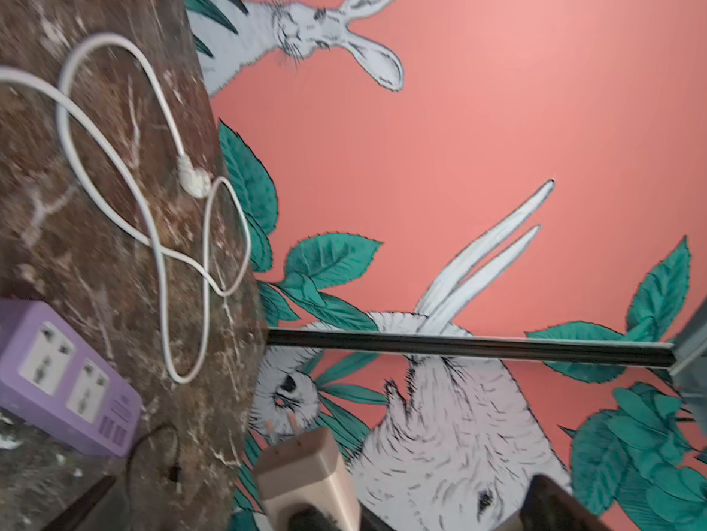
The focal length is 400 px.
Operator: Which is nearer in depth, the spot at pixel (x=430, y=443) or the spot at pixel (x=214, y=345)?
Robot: the spot at pixel (x=214, y=345)
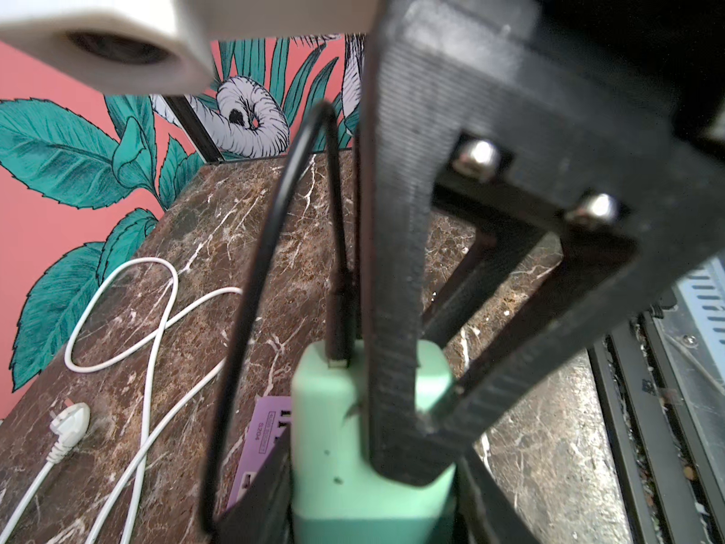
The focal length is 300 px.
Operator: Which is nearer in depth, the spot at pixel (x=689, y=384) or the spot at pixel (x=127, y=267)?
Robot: the spot at pixel (x=689, y=384)
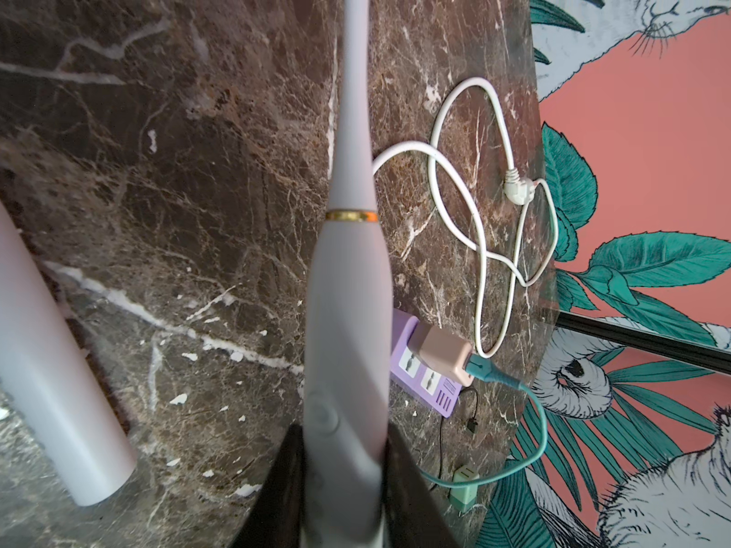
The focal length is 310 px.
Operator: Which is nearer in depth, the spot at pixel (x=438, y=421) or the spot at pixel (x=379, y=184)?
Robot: the spot at pixel (x=379, y=184)
